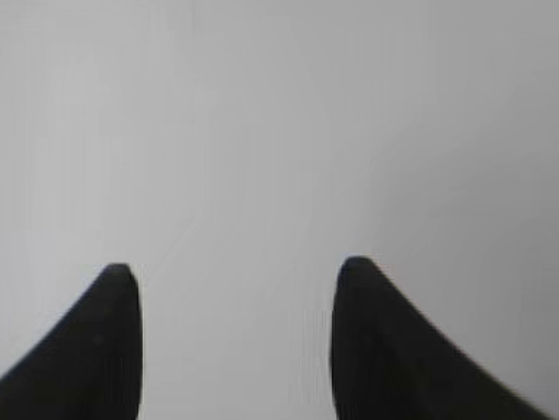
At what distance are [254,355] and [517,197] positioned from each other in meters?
0.15

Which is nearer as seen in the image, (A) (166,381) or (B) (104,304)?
(B) (104,304)

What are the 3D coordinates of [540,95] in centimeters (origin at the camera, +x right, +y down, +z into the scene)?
(13.4, -5.9, 37.2)

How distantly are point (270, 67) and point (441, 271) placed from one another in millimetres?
136

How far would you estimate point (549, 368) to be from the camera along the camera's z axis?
0.37 meters

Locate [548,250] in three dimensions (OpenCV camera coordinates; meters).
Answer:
(0.135, 0.020, 0.371)

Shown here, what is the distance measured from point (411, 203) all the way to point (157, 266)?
133 mm

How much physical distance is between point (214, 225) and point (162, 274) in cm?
3.7

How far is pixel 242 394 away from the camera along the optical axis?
366 mm

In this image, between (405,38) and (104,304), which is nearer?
(104,304)

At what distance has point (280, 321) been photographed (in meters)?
0.37

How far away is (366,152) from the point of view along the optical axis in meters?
0.37

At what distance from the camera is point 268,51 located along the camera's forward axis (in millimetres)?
369

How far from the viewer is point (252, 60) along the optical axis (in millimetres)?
369

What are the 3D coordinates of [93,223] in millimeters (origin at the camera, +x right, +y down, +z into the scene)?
(-96, 7, 365)

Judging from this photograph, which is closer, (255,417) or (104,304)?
(104,304)

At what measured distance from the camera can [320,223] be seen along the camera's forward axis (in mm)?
368

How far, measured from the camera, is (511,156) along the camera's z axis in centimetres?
37.1

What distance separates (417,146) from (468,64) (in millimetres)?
50

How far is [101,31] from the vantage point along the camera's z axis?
36.8 cm

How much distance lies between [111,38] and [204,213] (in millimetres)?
104
